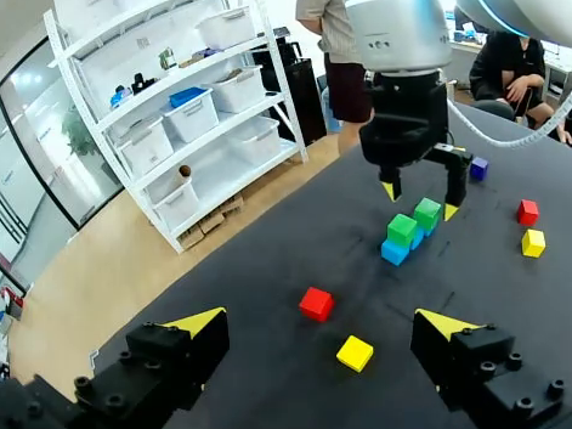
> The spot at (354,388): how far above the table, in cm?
0.0 cm
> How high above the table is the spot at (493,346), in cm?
23.2 cm
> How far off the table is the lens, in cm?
31.5 cm
